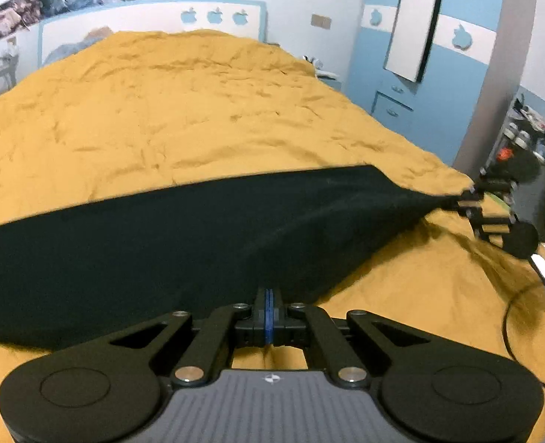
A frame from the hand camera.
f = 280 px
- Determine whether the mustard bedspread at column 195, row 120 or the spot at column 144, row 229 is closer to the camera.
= spot at column 144, row 229
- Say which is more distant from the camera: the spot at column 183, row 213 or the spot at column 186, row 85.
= spot at column 186, row 85
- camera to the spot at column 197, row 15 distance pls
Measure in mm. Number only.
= 1346
